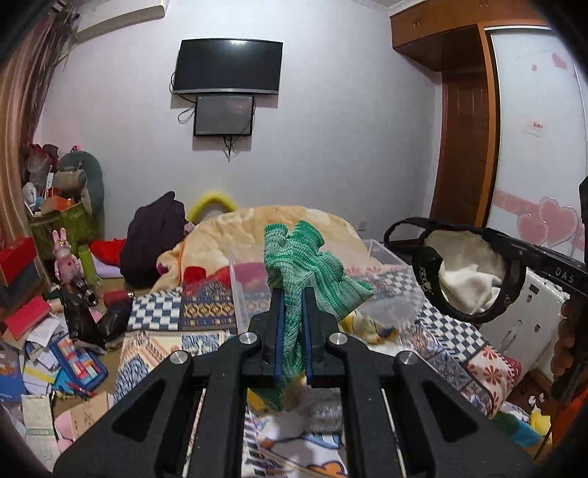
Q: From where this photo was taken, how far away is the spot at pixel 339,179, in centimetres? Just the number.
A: 180.2
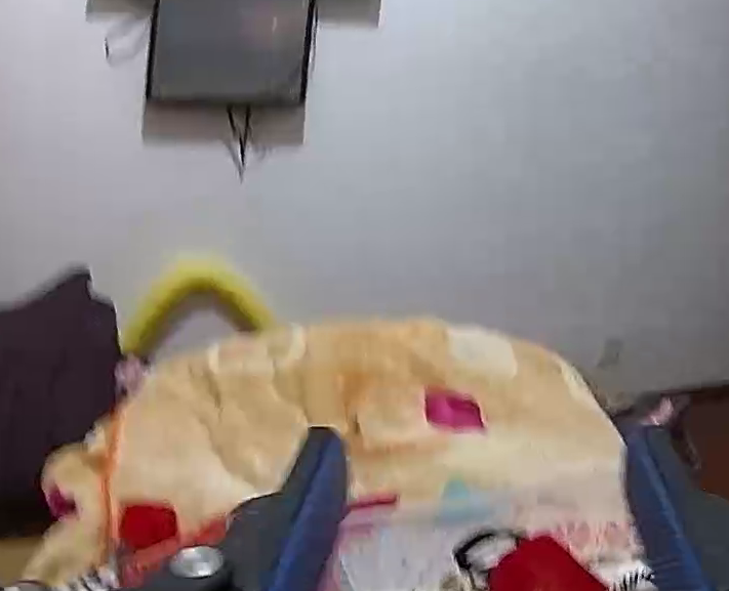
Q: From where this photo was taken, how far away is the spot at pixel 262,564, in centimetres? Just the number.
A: 8.9
